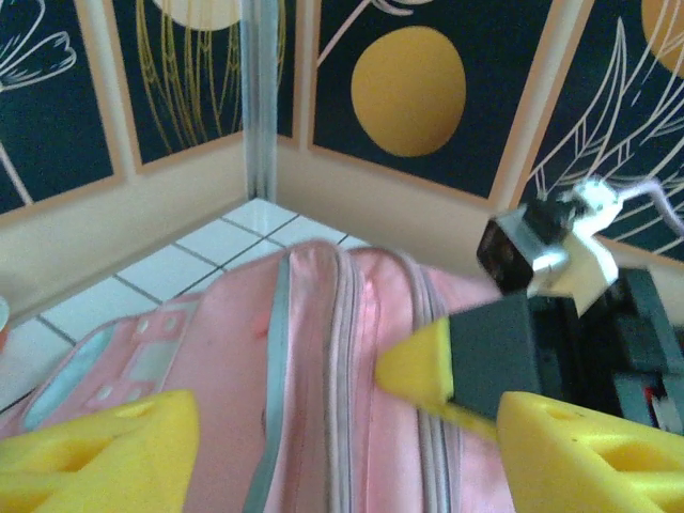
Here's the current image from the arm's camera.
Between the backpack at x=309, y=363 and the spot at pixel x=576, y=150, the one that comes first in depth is the backpack at x=309, y=363.
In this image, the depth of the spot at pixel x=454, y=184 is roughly 63 cm.
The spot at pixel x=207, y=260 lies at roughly 61 cm from the camera.
